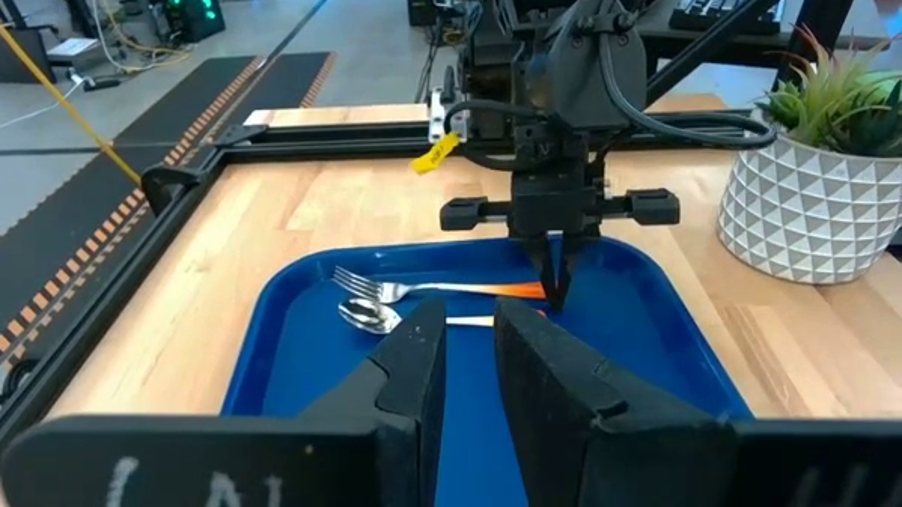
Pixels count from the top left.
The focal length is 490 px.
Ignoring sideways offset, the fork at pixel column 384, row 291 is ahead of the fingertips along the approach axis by 30.3 cm.
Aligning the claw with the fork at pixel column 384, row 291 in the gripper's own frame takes 4.7 cm left and 13.8 cm down.
